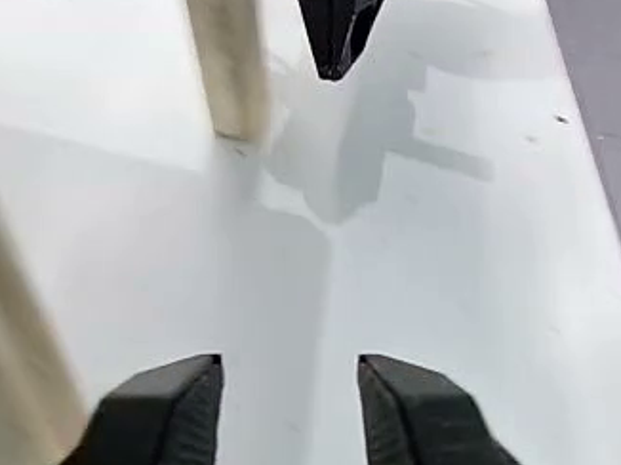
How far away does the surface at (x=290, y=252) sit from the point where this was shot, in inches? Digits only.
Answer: 7.8
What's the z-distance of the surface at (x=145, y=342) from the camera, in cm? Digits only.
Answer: 16.3
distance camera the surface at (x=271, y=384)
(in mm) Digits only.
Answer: 160
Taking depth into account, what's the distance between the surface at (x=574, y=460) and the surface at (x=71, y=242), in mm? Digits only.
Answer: 166
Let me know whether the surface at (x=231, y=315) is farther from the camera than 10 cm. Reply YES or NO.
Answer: YES
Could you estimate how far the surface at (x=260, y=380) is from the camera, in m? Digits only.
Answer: 0.161
